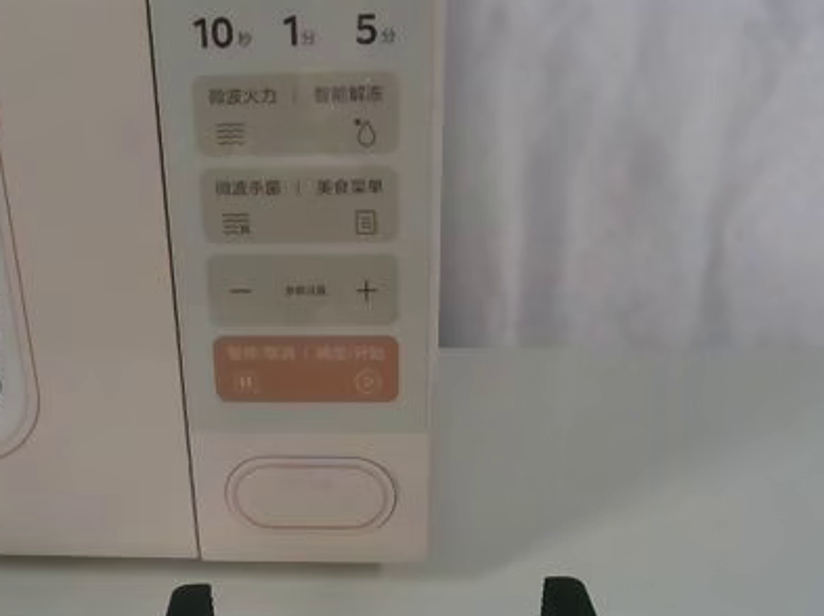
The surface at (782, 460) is 0.0 centimetres above the table.
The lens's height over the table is 19.9 centimetres.
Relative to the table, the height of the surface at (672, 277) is 1.9 centimetres.
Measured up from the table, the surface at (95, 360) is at 9.0 centimetres.
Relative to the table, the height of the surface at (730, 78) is 15.1 centimetres.
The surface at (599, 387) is 0.0 centimetres above the table.
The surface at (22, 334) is 9.8 centimetres above the table.
